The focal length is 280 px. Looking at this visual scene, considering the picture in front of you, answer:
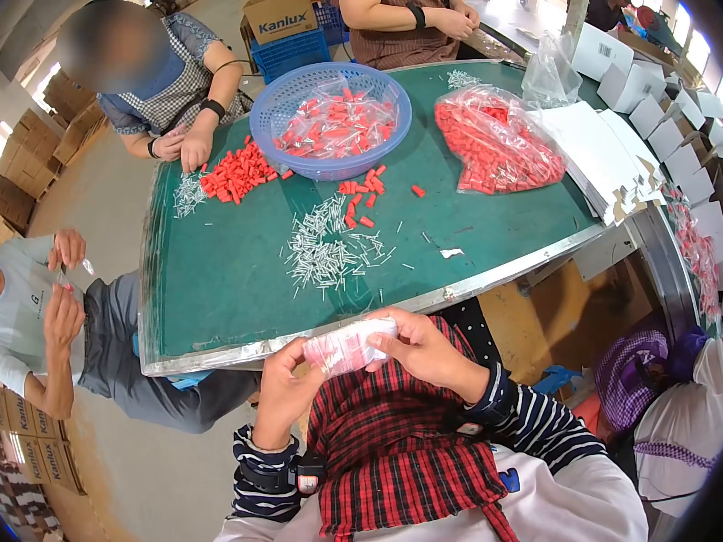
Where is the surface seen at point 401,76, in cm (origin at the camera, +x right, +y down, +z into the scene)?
(11.2, -49.6, 58.1)

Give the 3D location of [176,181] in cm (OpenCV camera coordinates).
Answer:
(-45.4, -22.0, 54.6)

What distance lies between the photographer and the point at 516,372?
97.4 centimetres

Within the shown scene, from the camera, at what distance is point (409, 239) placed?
42.9 cm

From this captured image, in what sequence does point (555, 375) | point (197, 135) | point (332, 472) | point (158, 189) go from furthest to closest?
point (555, 375)
point (158, 189)
point (197, 135)
point (332, 472)

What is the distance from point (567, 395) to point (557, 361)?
173 millimetres

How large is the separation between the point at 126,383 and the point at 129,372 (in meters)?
0.040

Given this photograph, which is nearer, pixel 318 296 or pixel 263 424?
pixel 263 424

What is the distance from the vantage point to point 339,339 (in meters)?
0.298

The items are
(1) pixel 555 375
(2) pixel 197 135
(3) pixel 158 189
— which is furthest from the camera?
(1) pixel 555 375

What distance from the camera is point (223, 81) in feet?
1.676

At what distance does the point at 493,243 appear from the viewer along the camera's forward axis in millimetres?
407

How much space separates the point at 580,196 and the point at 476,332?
0.360m

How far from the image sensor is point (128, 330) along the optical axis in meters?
0.619

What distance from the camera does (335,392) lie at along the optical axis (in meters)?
0.467

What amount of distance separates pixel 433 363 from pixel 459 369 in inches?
1.27

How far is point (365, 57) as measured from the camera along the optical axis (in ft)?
2.247

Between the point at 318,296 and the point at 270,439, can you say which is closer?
the point at 270,439

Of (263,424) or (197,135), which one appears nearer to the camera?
(263,424)

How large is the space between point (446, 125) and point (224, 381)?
88.2 cm

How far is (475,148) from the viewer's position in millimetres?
434

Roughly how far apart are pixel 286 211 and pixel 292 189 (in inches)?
1.94

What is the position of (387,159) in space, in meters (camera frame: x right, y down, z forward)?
(0.051, -0.208, 0.488)
